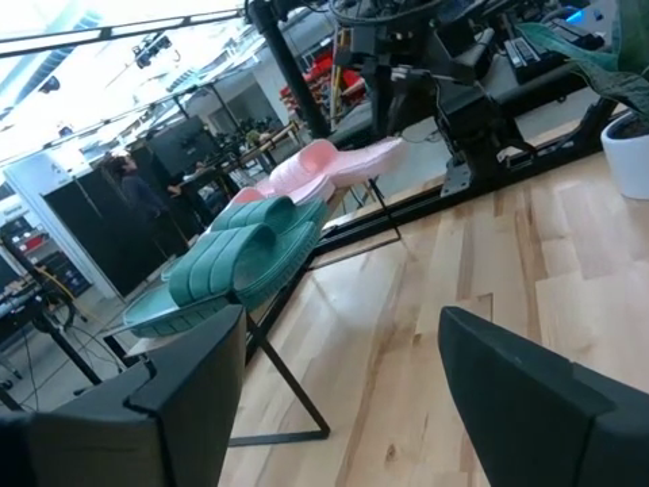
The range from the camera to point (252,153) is 181.6 inches.
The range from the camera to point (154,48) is 181.5 inches.
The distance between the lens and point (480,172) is 28.2 inches.
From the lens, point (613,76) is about 17.8 inches away.
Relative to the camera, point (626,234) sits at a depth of 18.2 inches.
